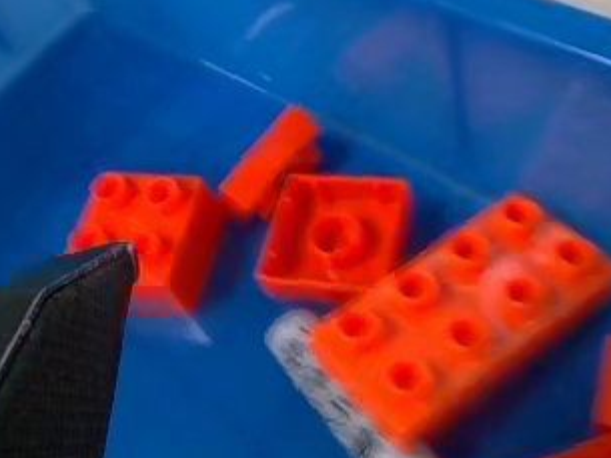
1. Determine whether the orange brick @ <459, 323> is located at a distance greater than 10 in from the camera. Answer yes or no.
No.
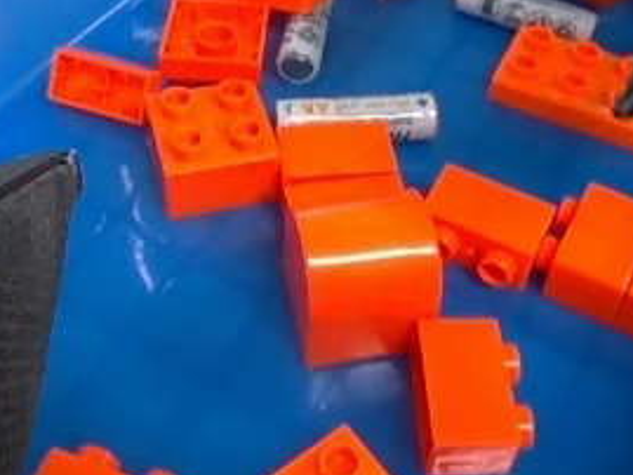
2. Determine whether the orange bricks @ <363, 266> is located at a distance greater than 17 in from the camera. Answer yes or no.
No.
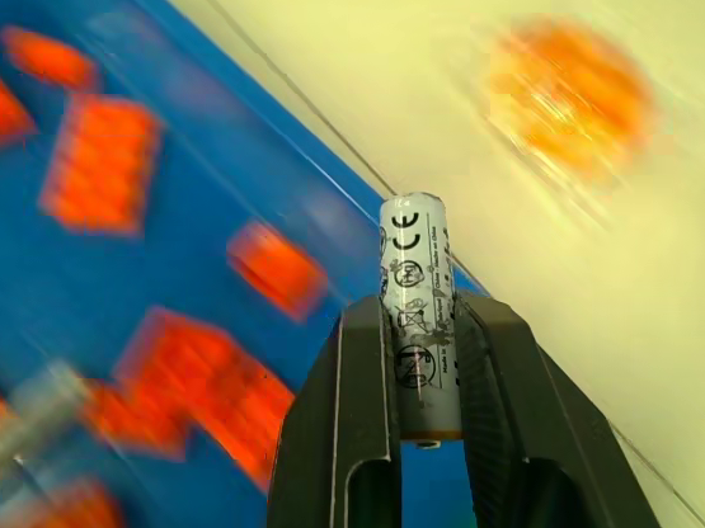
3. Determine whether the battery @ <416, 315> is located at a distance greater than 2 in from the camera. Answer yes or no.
Yes.
